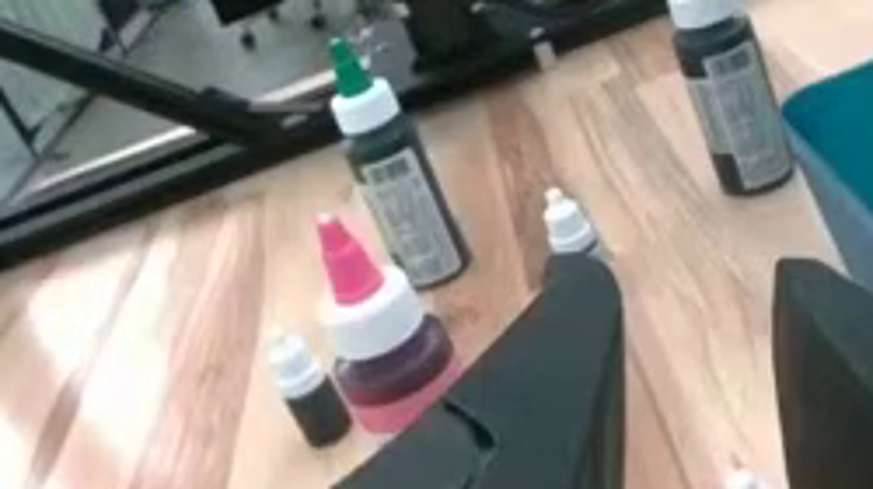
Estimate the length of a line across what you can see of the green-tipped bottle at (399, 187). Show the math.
True span ≈ 12.0 cm
Endpoints: (333, 40), (442, 282)
Span in the image = √((442 − 333)² + (282 − 40)²) = 265 px
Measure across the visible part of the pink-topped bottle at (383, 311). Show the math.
True span ≈ 2.7 cm
Endpoints: (330, 338), (418, 294)
Span in the image = √((418 − 330)² + (338 − 294)²) = 98 px
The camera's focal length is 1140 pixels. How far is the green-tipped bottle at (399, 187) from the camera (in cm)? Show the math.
Distance = focal length × true span / span in the image = 1140 × 12.0 / 265 = 51.6 cm
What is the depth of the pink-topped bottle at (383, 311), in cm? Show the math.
Distance = focal length × true span / span in the image = 1140 × 2.7 / 98 = 31.4 cm
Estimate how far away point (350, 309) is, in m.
0.316
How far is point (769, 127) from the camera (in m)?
0.489
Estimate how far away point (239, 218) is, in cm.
68.6
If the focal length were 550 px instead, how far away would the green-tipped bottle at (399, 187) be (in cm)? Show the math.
Distance = focal length × true span / span in the image = 550 × 12.0 / 265 = 24.9 cm
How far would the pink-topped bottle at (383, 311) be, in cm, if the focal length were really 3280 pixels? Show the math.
Distance = focal length × true span / span in the image = 3280 × 2.7 / 98 = 90.4 cm
